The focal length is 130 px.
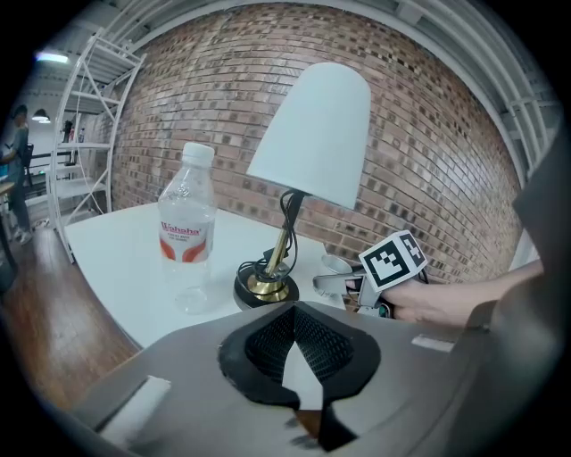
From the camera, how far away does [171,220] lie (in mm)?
105

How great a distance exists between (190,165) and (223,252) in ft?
0.93

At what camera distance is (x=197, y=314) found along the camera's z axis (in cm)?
16.7

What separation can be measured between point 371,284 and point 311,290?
168mm

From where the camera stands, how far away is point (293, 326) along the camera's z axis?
0.325 feet

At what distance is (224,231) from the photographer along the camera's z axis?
0.46 metres

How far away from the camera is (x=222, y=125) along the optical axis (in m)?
0.53

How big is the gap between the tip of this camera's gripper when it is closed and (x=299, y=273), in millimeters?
265

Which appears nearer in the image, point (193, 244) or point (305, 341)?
point (305, 341)

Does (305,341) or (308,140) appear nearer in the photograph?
(305,341)

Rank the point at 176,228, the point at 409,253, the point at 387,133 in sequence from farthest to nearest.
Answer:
the point at 387,133 → the point at 409,253 → the point at 176,228

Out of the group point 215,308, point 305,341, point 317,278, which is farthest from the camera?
point 317,278

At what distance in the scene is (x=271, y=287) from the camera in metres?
0.23

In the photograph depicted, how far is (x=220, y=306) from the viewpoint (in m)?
0.20

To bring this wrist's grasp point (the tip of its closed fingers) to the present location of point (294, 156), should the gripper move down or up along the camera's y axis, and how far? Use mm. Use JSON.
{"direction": "up", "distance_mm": 124}

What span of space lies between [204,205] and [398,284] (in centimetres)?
27.0

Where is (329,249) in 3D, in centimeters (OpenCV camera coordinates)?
(20.7, 9.9, 66.7)

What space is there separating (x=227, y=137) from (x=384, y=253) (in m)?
0.76

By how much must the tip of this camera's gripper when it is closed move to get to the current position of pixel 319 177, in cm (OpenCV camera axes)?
(2.1, -10.4, 1.1)

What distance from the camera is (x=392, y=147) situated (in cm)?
48.7

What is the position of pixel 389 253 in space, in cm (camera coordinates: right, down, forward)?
(14.1, 3.2, 16.3)

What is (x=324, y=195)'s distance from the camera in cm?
12.5

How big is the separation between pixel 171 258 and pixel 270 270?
153 millimetres

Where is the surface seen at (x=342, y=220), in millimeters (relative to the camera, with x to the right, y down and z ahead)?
(254, -44, 619)

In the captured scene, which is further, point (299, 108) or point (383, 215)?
point (383, 215)

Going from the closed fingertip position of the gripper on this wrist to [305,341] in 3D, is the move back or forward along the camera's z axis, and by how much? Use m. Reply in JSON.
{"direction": "back", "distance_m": 0.025}

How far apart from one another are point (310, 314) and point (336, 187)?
11.5 cm
